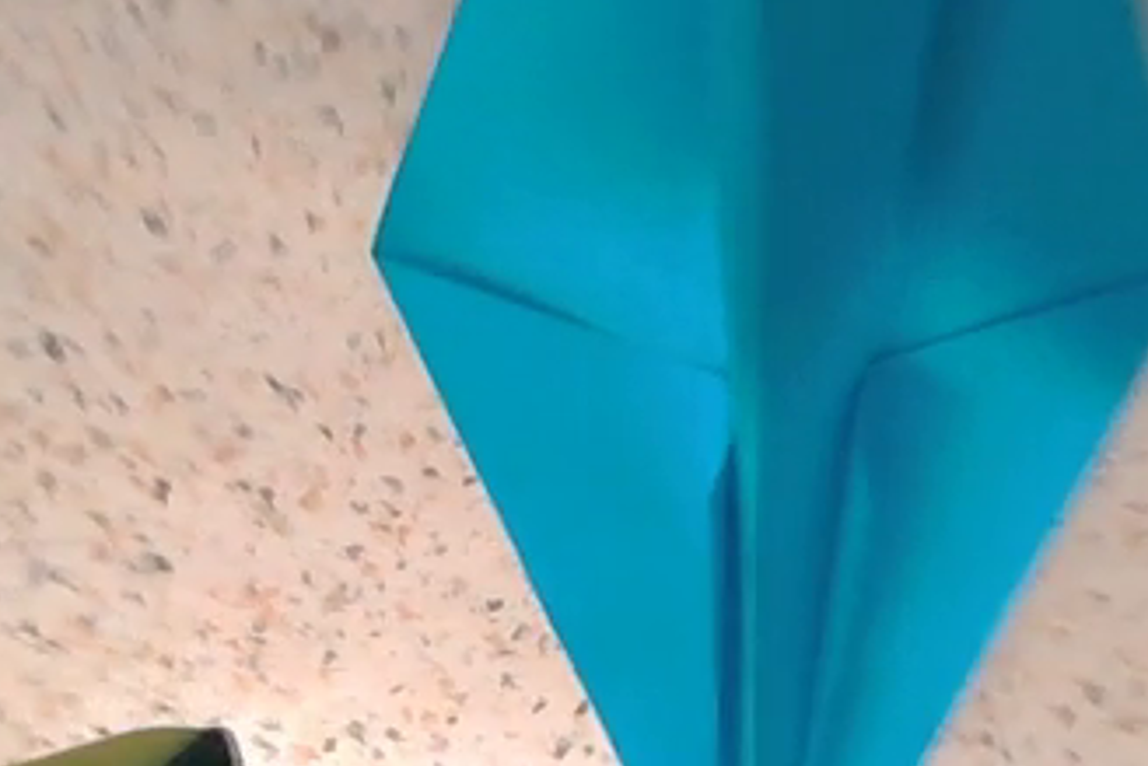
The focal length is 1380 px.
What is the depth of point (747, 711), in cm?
18.4
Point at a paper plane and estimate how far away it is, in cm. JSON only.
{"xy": [789, 278], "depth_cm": 17.7}
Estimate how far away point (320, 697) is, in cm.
21.2
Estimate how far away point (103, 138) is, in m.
0.217
